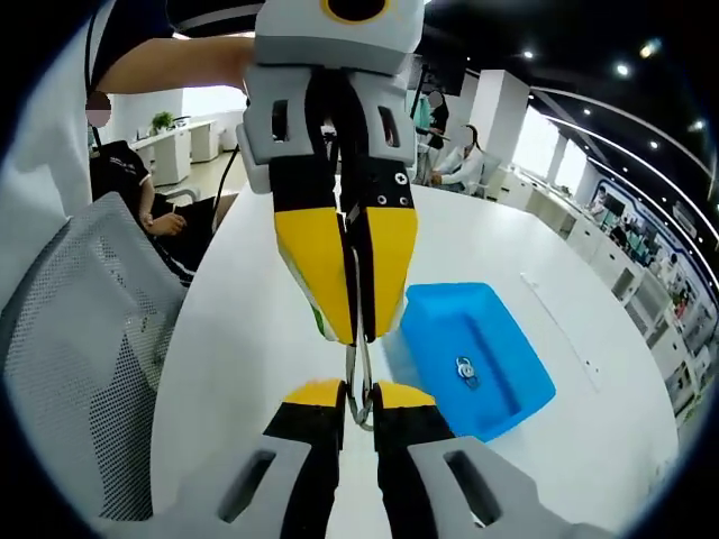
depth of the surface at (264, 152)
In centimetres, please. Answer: Approximately 7.1 centimetres.
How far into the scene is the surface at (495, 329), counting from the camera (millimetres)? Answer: 250 millimetres from the camera.
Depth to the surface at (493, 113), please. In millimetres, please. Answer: Looks like 2824 millimetres.
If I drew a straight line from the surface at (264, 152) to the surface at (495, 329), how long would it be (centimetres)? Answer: The distance is about 28.8 centimetres.
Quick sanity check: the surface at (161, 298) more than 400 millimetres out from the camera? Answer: No.
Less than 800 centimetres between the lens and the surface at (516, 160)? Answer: Yes.
